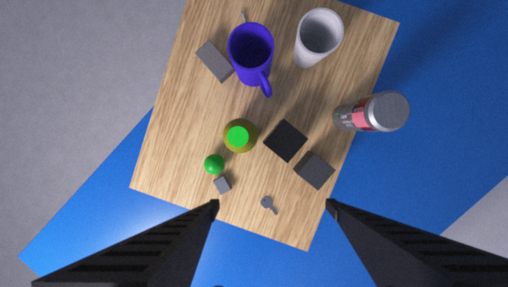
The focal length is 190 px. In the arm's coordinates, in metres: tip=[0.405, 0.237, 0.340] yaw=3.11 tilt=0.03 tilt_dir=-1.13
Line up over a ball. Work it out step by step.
Ball: at (214, 164)
Spot straight below the gripper: (263, 151)
Offset right in the picture: about -0.090 m
Offset up in the picture: about -0.018 m
Picture right, in the arm's axes = (cos(yaw), sin(yaw)) = (cos(3.11), sin(3.11)) = (-1.000, 0.032)
Picture up, in the arm's axes = (-sin(yaw), cos(yaw)) = (-0.032, -1.000)
Move = offset right * picture right + offset up * picture up = -0.090 * (-1.000, 0.032) + (-0.018) * (-0.032, -1.000) = (0.091, 0.015) m
New position = tip + move = (0.405, 0.237) + (0.091, 0.015) = (0.496, 0.252) m
Length of the move = sqrt(0.091^2 + 0.015^2) = 0.092 m
Lined up before moving (within 0.02 m)? 0.092 >= 0.02, so no
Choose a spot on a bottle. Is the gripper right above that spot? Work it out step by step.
Bottle: at (240, 135)
Spot straight below the gripper: (263, 151)
Offset right in the picture: about -0.035 m
Offset up in the picture: about 0.037 m
Picture right, in the arm's axes = (cos(yaw), sin(yaw)) = (cos(3.11), sin(3.11)) = (-1.000, 0.032)
Picture up, in the arm's axes = (-sin(yaw), cos(yaw)) = (-0.032, -1.000)
Move = offset right * picture right + offset up * picture up = -0.035 * (-1.000, 0.032) + 0.037 * (-0.032, -1.000) = (0.034, -0.038) m
New position = tip + move = (0.405, 0.237) + (0.034, -0.038) = (0.439, 0.199) m
Length of the move = sqrt(0.034^2 + (-0.038)^2) = 0.051 m
Lined up (within 0.02 m)? 0.051 >= 0.02, so no
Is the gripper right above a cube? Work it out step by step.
Cube: at (284, 140)
Spot straight below the gripper: (263, 151)
Offset right in the picture: about 0.034 m
Offset up in the picture: about 0.025 m
Picture right, in the arm's axes = (cos(yaw), sin(yaw)) = (cos(3.11), sin(3.11)) = (-1.000, 0.032)
Picture up, in the arm's axes = (-sin(yaw), cos(yaw)) = (-0.032, -1.000)
Move = offset right * picture right + offset up * picture up = 0.034 * (-1.000, 0.032) + 0.025 * (-0.032, -1.000) = (-0.035, -0.024) m
New position = tip + move = (0.405, 0.237) + (-0.035, -0.024) = (0.370, 0.213) m
Length of the move = sqrt((-0.035)^2 + (-0.024)^2) = 0.042 m
Lined up (within 0.02 m)? 0.042 >= 0.02, so no
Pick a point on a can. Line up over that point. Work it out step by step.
Can: at (373, 113)
Spot straight below the gripper: (263, 151)
Offset right in the picture: about 0.136 m
Offset up in the picture: about 0.064 m
Picture right, in the arm's axes = (cos(yaw), sin(yaw)) = (cos(3.11), sin(3.11)) = (-1.000, 0.032)
Picture up, in the arm's axes = (-sin(yaw), cos(yaw)) = (-0.032, -1.000)
Move = offset right * picture right + offset up * picture up = 0.136 * (-1.000, 0.032) + 0.064 * (-0.032, -1.000) = (-0.138, -0.060) m
New position = tip + move = (0.405, 0.237) + (-0.138, -0.060) = (0.267, 0.177) m
Length of the move = sqrt((-0.138)^2 + (-0.060)^2) = 0.150 m
Lined up before moving (within 0.02 m)? 0.150 >= 0.02, so no
